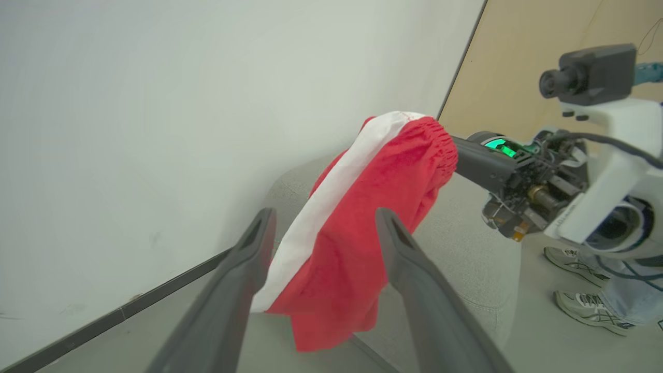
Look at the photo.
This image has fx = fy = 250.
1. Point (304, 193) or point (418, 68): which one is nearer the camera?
Point (304, 193) is closest.
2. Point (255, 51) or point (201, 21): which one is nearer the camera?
Point (201, 21) is closest.
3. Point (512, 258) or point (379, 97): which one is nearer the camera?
Point (512, 258) is closest.
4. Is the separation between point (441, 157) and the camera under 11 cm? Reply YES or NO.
NO
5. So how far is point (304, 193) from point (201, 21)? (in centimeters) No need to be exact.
The distance is about 36 cm.
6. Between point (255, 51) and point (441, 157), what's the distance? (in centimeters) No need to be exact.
Looks like 49 cm.
